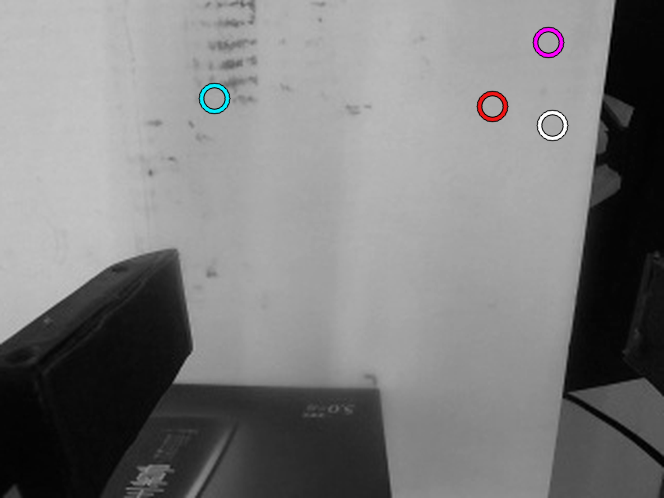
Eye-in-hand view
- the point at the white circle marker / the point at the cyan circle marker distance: 21.8 cm
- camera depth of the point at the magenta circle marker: 27.3 cm
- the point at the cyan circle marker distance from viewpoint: 28.7 cm
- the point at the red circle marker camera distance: 28.2 cm
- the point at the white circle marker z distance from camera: 28.3 cm
